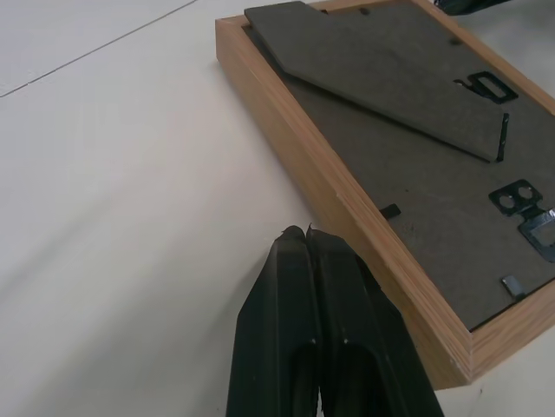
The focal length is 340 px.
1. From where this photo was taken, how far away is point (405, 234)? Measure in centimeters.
10.2 cm.
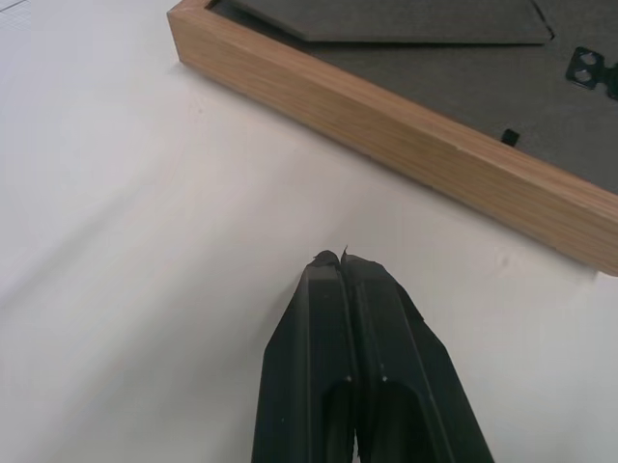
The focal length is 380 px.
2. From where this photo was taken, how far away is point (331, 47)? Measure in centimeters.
11.8 cm.
